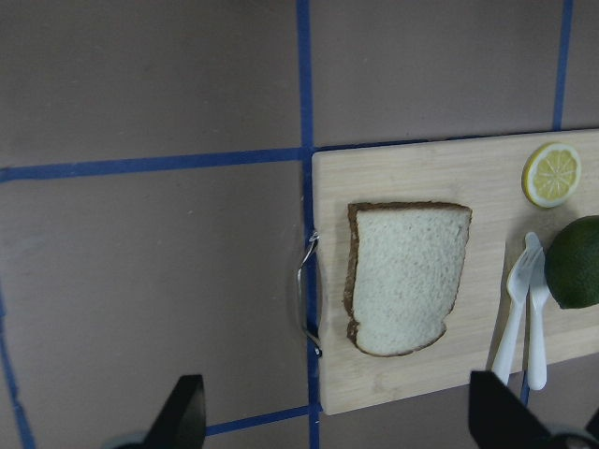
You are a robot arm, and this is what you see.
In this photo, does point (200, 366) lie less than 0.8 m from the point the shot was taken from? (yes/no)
yes

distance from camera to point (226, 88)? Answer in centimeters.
around 31.8 cm

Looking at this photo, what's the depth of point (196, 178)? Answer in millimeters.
around 329 mm

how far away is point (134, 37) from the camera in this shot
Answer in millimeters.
around 295 mm

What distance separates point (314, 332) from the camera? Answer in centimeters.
around 38.6 cm

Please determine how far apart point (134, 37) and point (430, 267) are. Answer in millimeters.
around 284 mm

